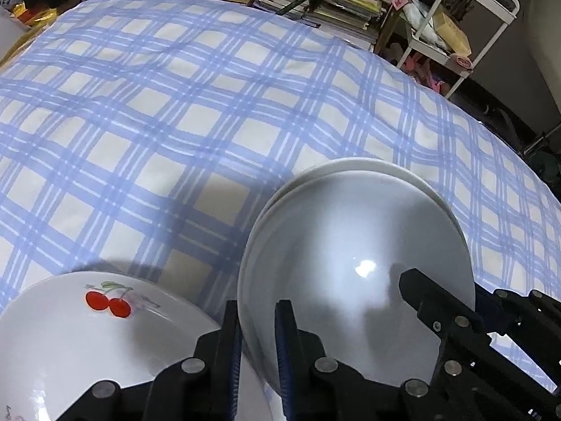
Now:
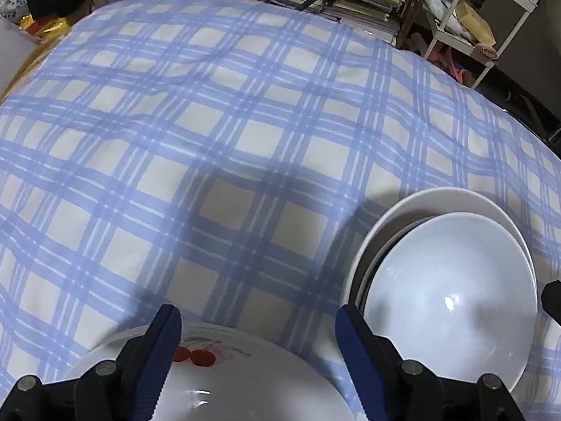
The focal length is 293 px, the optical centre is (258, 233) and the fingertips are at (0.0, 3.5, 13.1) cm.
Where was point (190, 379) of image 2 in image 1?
[107, 327]
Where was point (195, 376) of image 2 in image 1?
[112, 325]
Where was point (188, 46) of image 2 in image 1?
[152, 39]
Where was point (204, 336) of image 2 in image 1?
[119, 283]
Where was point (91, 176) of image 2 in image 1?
[50, 147]
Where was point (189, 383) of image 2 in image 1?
[106, 331]
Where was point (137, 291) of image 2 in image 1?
[75, 249]
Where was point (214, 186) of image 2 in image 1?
[151, 158]
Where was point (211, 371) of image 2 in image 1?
[126, 322]
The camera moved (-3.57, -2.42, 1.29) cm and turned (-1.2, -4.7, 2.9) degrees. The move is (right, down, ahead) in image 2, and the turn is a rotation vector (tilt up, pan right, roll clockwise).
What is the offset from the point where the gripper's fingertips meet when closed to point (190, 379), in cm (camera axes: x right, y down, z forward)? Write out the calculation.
Same point in image 1: (107, 327)
Lens distortion: significant, but it mostly cancels in the depth
With the camera's turn undone = (107, 327) rotated by (1.2, 4.7, -2.9) degrees = (142, 324)
Disparity in y = 324 − 379 = -55 px
Pixels from centre = 324 − 233 = 91 px
Depth = (focal length × move down − pixels from centre × move ahead) / disparity = (293 × (-2.42) − 91 × 1.29) / (-55) = (-709.06 − 117.39) / (-55) = -826.45 / (-55) = 15.0 cm
Right of the camera ≈ -3.9 cm
Down from the camera ≈ 8.3 cm
From the fingertips = (right, down, depth) − fingertips = (-3.9, 8.3, 15.0) − (0.0, 3.5, 13.1) = (-3.9, 4.8, 1.9) cm
Is that point where the fingertips would close? no
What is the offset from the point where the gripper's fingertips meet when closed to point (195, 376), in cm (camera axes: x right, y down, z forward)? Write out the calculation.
Same point in image 1: (112, 325)
Lens distortion: significant, but it mostly cancels in the depth
With the camera's turn undone = (112, 325) rotated by (1.2, 4.7, -2.9) degrees = (146, 322)
Disparity in y = 322 − 376 = -54 px
Pixels from centre = 322 − 233 = 89 px
Depth = (focal length × move down − pixels from centre × move ahead) / disparity = (293 × (-2.42) − 89 × 1.29) / (-54) = (-709.06 − 114.81) / (-54) = -823.87 / (-54) = 15.3 cm
Right of the camera ≈ -3.7 cm
Down from the camera ≈ 8.3 cm
From the fingertips = (right, down, depth) − fingertips = (-3.7, 8.3, 15.3) − (0.0, 3.5, 13.1) = (-3.7, 4.8, 2.2) cm
Is that point where the fingertips would close? no
